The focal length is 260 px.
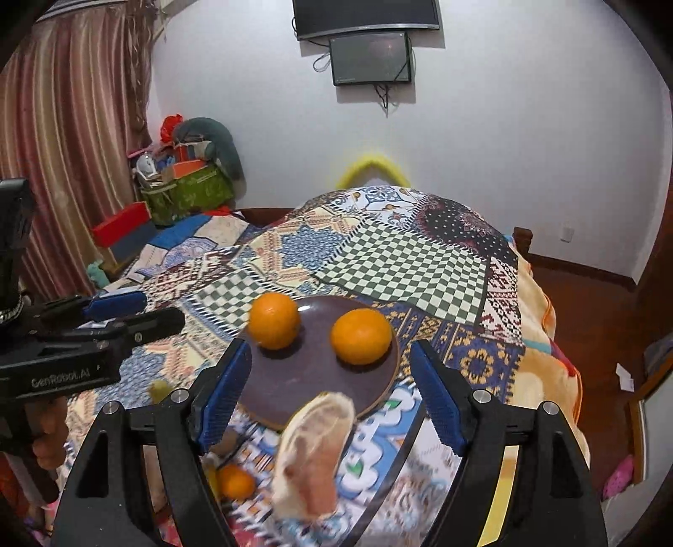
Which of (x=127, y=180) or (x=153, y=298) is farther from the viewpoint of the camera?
(x=127, y=180)

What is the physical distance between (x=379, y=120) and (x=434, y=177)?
0.418 m

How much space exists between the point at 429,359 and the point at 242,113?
5.714ft

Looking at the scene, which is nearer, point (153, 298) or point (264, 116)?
point (153, 298)

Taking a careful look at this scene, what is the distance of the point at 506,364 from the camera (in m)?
0.239

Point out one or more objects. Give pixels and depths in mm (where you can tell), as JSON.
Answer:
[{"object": "plate", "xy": [295, 391], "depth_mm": 250}, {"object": "pale root", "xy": [313, 455], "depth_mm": 169}, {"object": "wooden floor", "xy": [589, 303]}]

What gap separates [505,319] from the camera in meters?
0.308

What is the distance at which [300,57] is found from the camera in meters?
1.033

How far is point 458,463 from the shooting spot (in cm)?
16.9

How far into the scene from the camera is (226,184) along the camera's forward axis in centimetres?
161.4

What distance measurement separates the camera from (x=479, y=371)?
248mm

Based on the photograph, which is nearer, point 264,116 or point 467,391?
point 467,391

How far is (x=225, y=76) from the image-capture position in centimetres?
119.3

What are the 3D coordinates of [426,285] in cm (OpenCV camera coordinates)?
(14.7, 1.0, 37.2)

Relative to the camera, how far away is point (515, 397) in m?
0.212

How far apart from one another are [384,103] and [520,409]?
55.29 inches

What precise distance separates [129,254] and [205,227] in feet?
1.276

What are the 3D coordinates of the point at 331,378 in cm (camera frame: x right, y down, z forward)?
(0.3, 10.3, 26.0)
